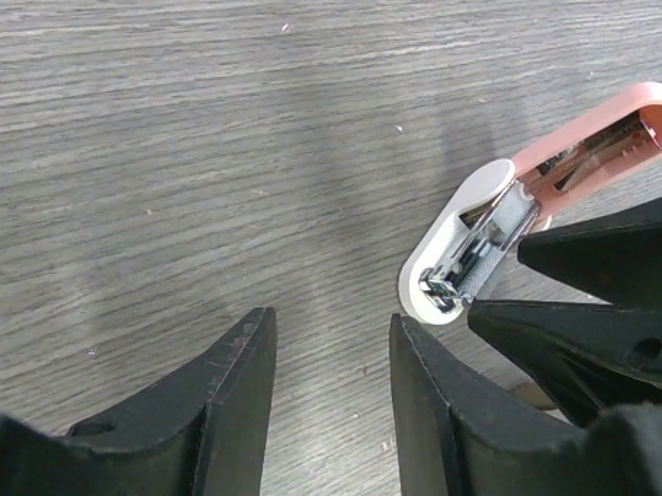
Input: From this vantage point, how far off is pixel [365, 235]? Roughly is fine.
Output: 20 cm
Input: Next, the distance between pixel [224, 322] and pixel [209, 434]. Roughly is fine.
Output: 10 cm
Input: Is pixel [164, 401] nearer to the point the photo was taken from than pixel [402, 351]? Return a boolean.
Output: True
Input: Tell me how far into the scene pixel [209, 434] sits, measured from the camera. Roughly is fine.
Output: 7 cm
